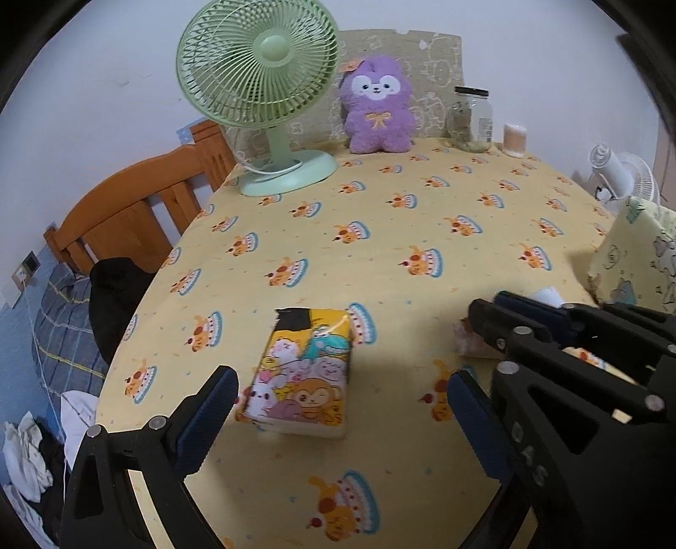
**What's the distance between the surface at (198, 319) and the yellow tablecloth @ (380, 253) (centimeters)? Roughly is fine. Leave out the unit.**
17

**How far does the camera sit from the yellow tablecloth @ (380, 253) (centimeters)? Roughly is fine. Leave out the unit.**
23

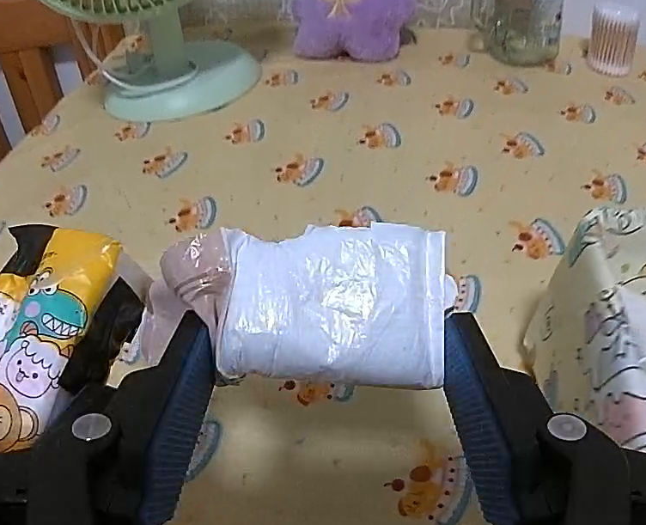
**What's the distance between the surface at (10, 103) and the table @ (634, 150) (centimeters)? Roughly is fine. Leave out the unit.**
91

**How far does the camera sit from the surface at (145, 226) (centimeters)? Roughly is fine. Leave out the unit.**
37

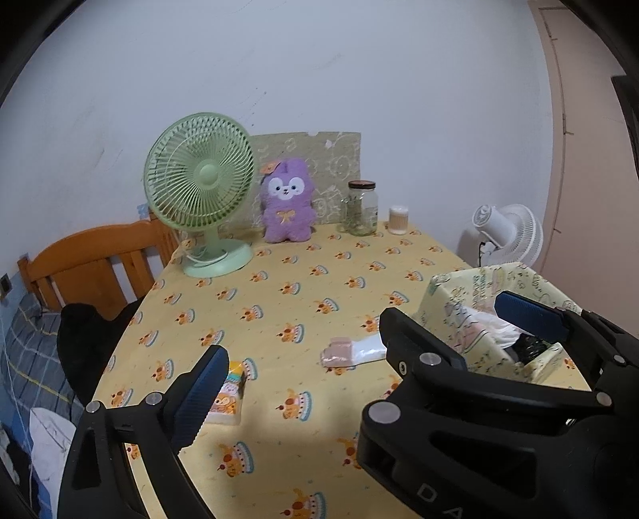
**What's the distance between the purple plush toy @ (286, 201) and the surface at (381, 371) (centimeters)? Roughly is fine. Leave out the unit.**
46

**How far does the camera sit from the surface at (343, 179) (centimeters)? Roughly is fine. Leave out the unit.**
68

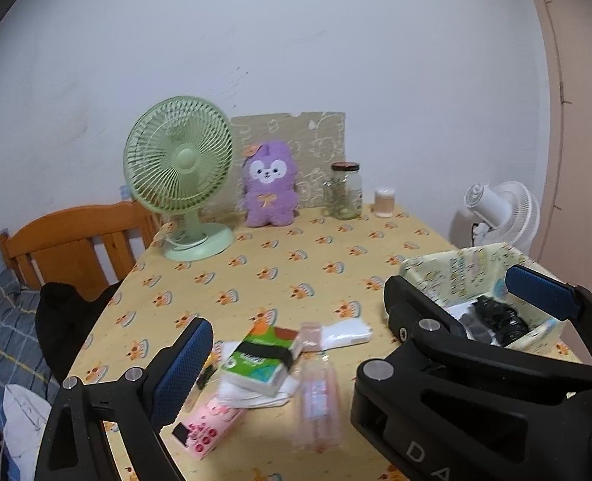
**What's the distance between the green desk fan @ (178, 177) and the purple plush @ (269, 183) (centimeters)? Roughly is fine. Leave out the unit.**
26

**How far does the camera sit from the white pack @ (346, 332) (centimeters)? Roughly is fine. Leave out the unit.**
29

